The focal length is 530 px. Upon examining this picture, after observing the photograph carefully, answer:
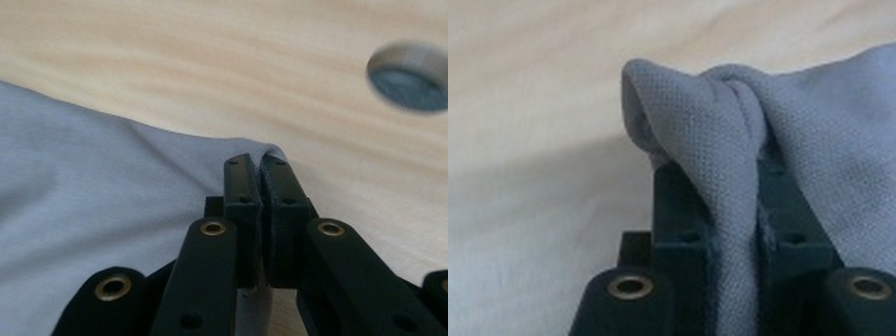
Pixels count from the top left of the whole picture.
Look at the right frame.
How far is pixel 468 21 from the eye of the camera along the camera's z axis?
0.589 feet

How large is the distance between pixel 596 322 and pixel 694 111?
45 millimetres

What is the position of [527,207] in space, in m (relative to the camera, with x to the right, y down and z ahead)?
(-0.040, 0.011, 0.147)

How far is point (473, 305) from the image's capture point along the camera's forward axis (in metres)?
0.132

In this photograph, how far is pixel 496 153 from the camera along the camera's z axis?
0.508ft

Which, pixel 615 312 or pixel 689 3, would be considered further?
pixel 689 3

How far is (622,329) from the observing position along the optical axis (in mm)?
62

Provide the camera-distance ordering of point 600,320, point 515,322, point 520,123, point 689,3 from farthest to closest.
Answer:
1. point 689,3
2. point 520,123
3. point 515,322
4. point 600,320

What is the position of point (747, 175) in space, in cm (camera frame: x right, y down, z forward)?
(1.3, 0.1, 9.1)

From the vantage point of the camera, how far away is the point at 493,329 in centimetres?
13.0

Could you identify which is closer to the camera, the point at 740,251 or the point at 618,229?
the point at 740,251

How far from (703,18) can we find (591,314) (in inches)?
5.67

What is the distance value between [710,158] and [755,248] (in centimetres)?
1.7

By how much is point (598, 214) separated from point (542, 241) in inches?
0.66

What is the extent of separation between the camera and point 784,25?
19.0 cm

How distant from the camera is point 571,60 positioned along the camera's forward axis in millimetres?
175

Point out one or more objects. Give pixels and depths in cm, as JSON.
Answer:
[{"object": "fabric", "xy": [733, 248], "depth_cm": 8.5}]

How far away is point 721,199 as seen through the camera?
0.088 metres
